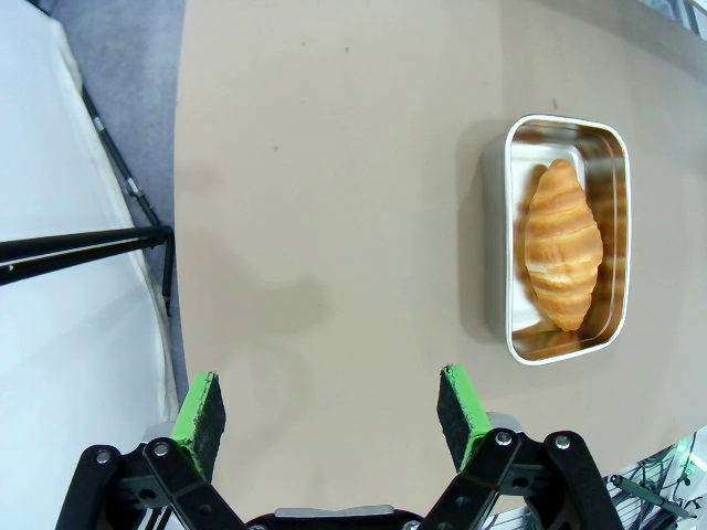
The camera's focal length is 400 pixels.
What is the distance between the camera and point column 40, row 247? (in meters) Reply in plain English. It's 0.438 meters away.
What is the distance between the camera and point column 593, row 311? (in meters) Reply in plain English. It's 0.320 meters away.
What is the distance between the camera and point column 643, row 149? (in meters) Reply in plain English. It's 0.329 meters away.
